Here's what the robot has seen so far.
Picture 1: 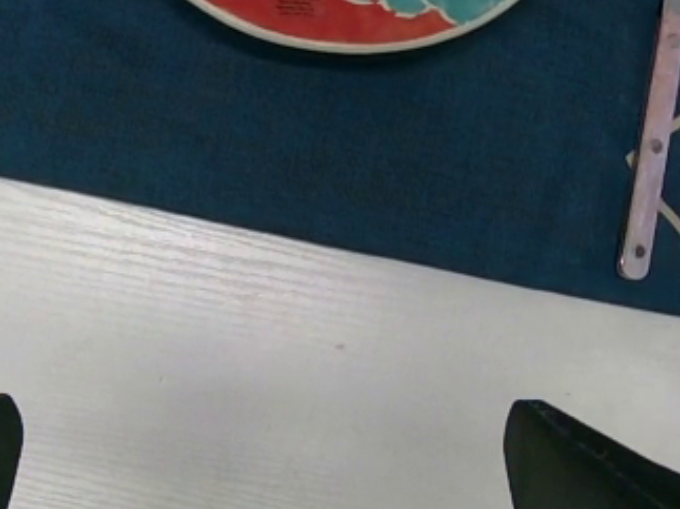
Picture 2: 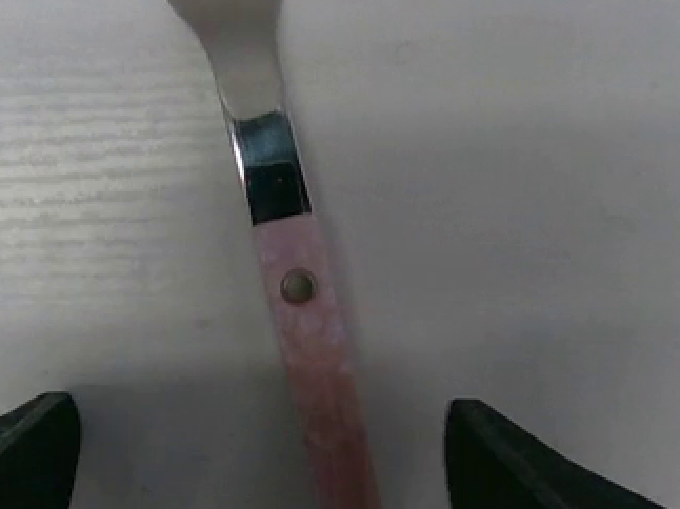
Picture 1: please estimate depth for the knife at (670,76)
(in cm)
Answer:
36.8
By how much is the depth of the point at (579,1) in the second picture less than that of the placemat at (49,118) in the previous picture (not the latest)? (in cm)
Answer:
17.0
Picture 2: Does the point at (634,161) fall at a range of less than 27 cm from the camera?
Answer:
yes
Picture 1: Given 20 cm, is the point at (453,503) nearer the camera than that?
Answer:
no
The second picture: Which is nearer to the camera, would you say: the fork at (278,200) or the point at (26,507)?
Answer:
point at (26,507)
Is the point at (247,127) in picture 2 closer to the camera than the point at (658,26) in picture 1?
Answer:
yes
